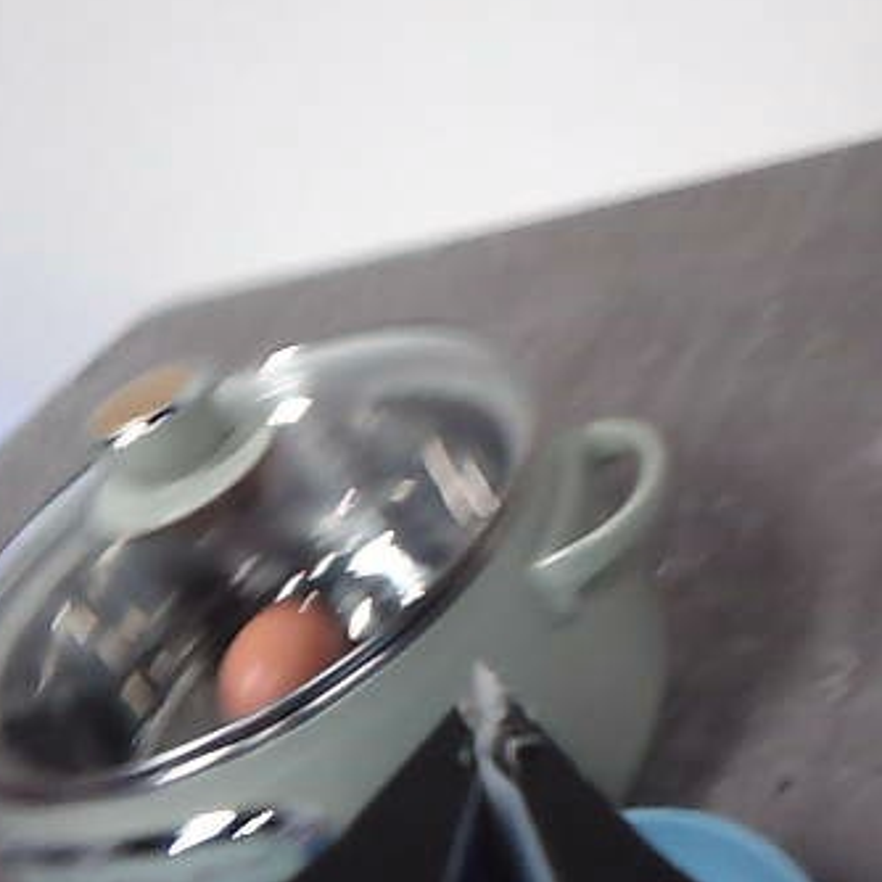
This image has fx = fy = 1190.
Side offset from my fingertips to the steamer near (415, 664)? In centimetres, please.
left 2.0
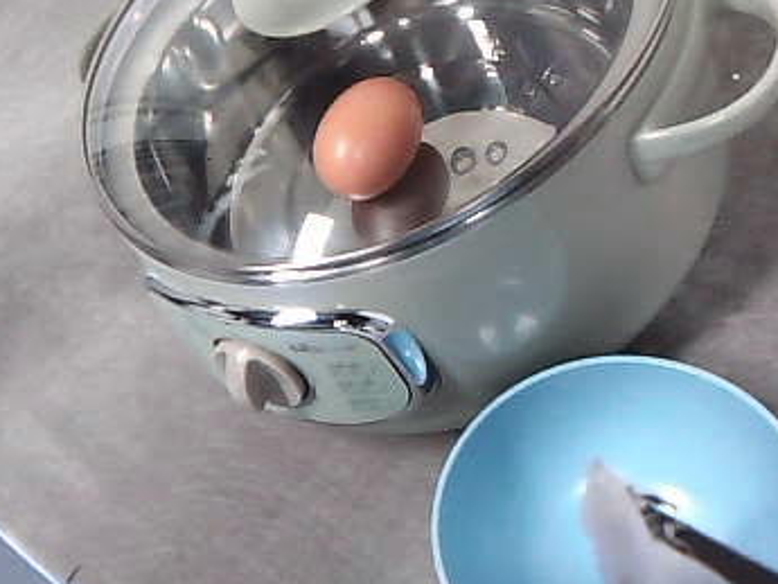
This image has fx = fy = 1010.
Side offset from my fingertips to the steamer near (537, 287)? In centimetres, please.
right 9.5
